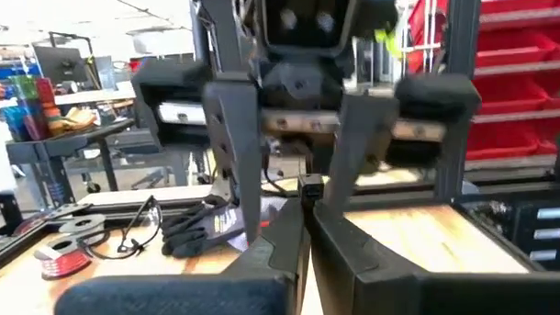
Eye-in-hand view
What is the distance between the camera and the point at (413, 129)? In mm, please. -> ~169 mm
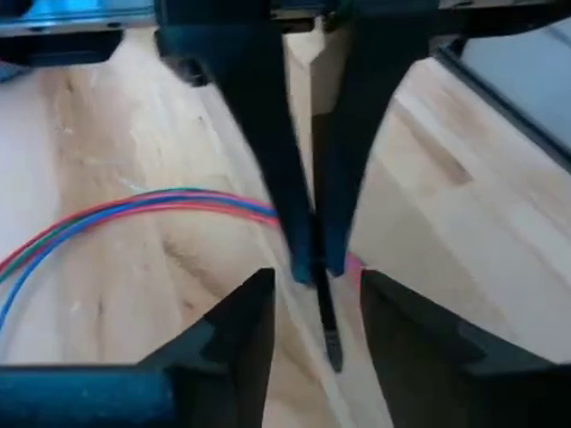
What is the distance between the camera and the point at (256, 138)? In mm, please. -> ~106 mm
